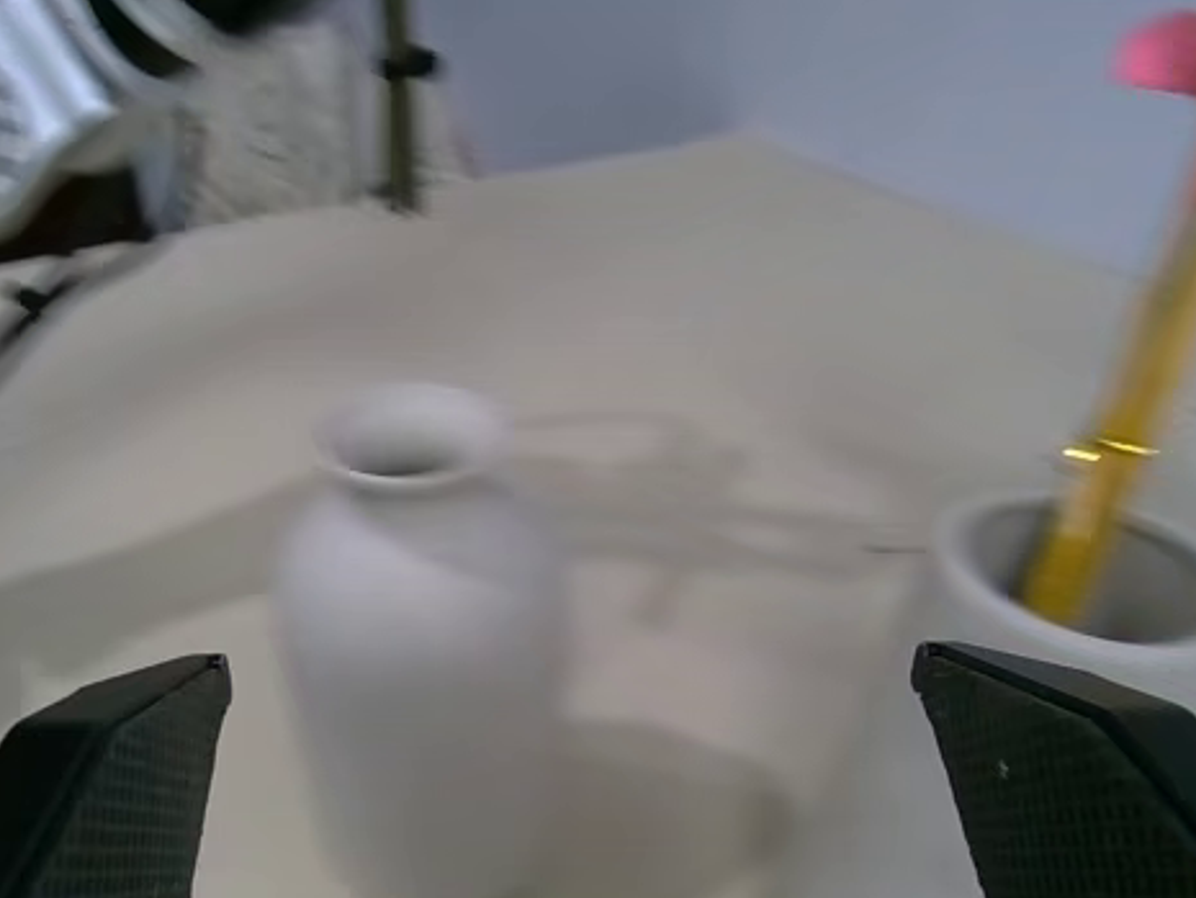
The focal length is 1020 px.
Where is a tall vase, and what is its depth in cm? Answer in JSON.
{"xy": [420, 593], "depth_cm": 22.8}
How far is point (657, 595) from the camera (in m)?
0.403
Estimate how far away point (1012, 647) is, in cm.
18.6
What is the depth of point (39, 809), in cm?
6.6
